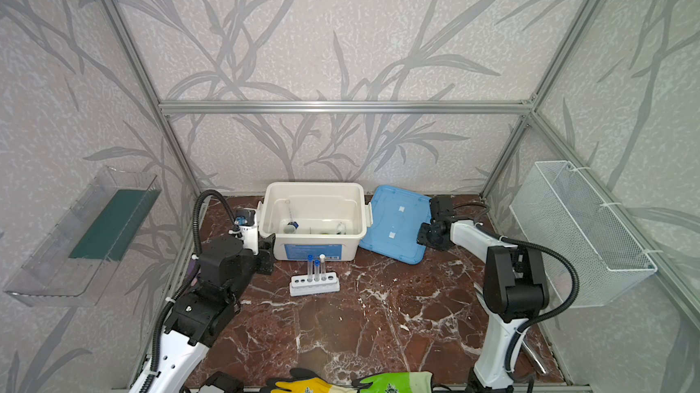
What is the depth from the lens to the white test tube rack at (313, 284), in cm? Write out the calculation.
Opposite edges: (288, 286), (338, 283)
Real size ~ 16.0 cm
Size in pixels = sqrt((338 - 288)**2 + (286 - 283)**2) = 50 px
Focal length ~ 300 px
Distance from the camera = focal length * real size / size in pixels = 300 * 16.0 / 50 = 96.0 cm
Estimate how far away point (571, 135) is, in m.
0.852
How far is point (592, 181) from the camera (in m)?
0.758
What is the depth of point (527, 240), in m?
0.853
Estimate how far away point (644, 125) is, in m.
0.656
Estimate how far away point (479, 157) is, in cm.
116.3
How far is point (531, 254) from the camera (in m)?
0.561
